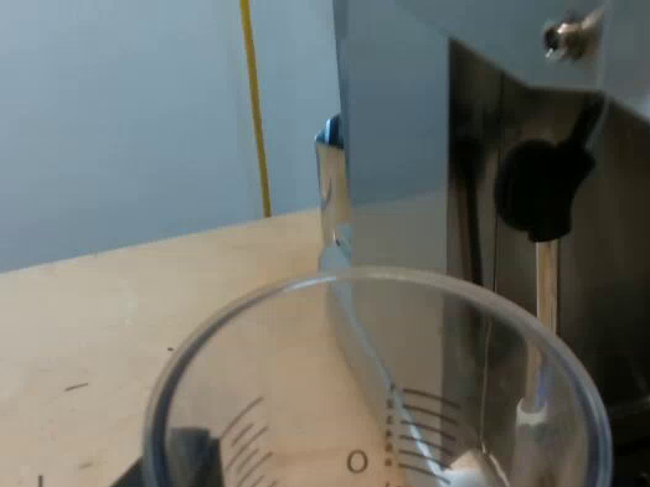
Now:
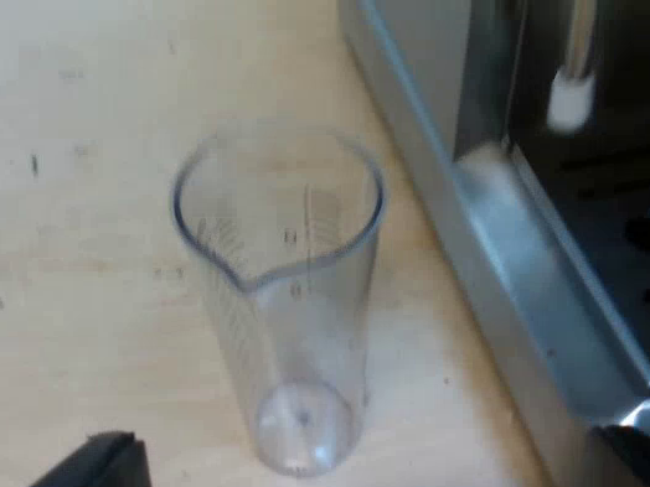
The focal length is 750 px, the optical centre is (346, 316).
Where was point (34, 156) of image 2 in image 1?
[39, 475]
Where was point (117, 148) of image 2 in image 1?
[119, 457]
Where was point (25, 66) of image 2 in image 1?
[31, 379]
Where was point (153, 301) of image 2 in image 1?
out of view
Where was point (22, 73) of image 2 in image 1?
[29, 387]
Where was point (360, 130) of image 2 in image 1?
[349, 418]
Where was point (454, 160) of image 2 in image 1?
[442, 469]
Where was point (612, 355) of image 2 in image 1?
out of view
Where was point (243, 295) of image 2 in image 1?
out of view
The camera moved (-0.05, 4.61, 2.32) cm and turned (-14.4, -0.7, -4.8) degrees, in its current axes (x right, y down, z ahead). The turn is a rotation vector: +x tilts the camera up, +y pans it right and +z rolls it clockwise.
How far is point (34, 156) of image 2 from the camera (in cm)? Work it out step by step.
In image 1: (39, 475)
Lens distortion: small
Without the rotation = (39, 475) rotated by (14.4, 0.7, 4.8) degrees = (51, 259)
Parallax in y = 259 - 156 = 103 px
Pixels from centre = 259 - 316 = -57 px
Depth = (focal length * move down - pixels from centre * move ahead) / parallax = (750 * 4.61 - (-57) * 2.32) / 103 = (3457.5 - (-132.24)) / 103 = 3589.74 / 103 = 34.9 cm
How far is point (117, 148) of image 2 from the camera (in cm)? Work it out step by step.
In image 1: (119, 457)
Lens distortion: small
Without the rotation = (119, 457) rotated by (14.4, 0.7, 4.8) degrees = (129, 248)
Parallax in y = 248 - 148 = 100 px
Pixels from centre = 248 - 316 = -68 px
Depth = (focal length * move down - pixels from centre * move ahead) / parallax = (750 * 4.61 - (-68) * 2.32) / 100 = (3457.5 - (-157.76)) / 100 = 3615.26 / 100 = 36.2 cm
